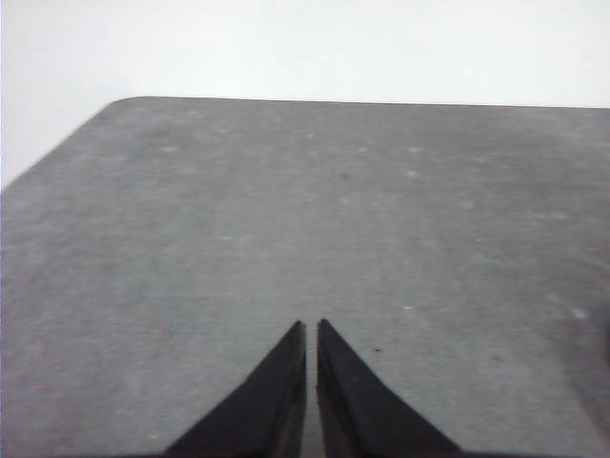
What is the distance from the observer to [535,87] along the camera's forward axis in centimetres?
70.6

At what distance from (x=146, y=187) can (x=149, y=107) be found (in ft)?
0.89

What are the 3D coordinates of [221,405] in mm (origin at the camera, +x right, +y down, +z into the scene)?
(-17, 32, 80)

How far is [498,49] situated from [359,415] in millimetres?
728

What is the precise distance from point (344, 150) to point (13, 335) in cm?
38.8

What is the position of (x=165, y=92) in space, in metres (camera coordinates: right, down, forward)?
(-0.234, -0.219, 0.693)

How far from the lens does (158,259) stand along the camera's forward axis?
343mm

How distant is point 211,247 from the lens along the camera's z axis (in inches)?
14.08

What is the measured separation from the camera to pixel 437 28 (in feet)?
2.14

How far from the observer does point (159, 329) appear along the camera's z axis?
0.923ft

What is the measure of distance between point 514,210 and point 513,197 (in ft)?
0.10

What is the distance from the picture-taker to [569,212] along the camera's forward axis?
427mm

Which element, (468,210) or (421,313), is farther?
(468,210)

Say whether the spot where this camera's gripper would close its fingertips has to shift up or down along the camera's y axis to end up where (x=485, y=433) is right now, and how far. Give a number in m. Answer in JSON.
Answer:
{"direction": "down", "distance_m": 0.077}

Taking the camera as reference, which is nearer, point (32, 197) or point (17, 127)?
point (32, 197)

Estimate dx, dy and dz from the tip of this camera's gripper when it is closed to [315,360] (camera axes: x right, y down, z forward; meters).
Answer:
(0.001, 0.050, 0.140)

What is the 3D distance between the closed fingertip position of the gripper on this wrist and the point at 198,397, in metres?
0.15

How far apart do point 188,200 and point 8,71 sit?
0.47 m

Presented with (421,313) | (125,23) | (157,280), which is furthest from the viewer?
(125,23)

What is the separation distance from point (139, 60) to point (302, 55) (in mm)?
249

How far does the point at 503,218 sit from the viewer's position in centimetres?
41.4

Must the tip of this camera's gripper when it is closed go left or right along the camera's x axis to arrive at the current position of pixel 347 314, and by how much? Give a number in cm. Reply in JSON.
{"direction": "right", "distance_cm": 2.3}

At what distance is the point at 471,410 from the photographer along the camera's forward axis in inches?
9.38

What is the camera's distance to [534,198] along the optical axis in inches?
17.62

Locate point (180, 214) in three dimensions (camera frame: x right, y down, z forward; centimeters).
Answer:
(-12.1, -1.4, 39.9)

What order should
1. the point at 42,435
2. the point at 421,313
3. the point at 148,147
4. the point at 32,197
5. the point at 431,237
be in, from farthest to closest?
the point at 148,147
the point at 32,197
the point at 431,237
the point at 421,313
the point at 42,435
